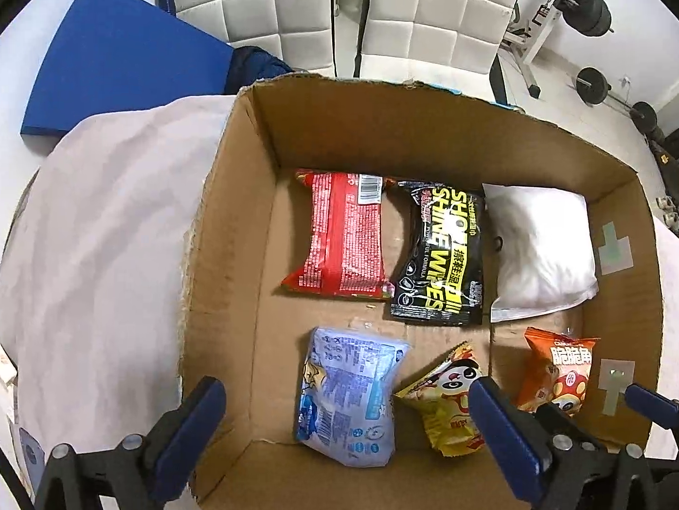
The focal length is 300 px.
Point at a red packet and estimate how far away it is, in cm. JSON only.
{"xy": [343, 233], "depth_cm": 20.4}
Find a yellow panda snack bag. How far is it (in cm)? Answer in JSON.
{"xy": [446, 404], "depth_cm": 18.6}
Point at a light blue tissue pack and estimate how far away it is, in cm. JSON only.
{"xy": [348, 399], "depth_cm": 18.0}
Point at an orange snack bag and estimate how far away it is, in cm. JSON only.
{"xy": [558, 375], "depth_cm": 17.3}
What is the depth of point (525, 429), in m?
0.069
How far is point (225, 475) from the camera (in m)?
0.148
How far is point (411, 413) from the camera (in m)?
0.216
